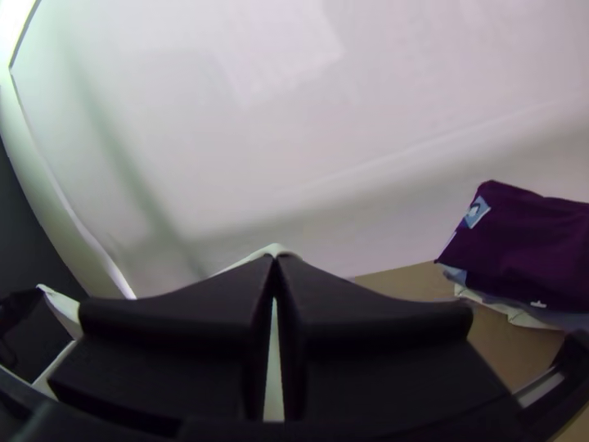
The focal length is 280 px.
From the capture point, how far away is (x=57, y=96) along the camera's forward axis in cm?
65.0

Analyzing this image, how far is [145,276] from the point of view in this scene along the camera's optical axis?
101.7 centimetres

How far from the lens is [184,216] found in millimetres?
768

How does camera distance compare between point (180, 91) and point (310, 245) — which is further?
point (310, 245)

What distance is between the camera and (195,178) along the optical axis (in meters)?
0.68

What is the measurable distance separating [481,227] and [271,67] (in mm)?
470

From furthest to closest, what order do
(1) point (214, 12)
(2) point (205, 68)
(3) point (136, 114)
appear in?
1. (3) point (136, 114)
2. (2) point (205, 68)
3. (1) point (214, 12)

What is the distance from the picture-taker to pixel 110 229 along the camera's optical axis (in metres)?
0.93

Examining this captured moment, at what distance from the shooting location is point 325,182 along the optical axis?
0.60m

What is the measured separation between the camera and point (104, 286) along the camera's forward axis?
1208 mm

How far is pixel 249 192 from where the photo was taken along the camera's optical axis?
66.2 centimetres

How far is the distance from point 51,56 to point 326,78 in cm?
94.8

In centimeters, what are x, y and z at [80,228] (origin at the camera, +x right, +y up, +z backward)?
(-95.7, -6.6, -100.1)

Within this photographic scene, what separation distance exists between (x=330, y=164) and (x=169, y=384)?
56.4cm

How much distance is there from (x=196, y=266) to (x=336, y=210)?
512mm

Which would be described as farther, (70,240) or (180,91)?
(70,240)

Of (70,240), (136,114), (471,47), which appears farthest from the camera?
(70,240)

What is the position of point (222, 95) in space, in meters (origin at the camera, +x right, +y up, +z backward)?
(-0.152, 0.266, -0.542)

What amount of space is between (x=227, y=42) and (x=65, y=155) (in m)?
0.82

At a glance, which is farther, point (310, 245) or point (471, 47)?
point (310, 245)

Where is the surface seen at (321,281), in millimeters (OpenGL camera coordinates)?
(7, -15, -71)

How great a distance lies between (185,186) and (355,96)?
48.6 centimetres

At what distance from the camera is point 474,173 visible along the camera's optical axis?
0.49 meters
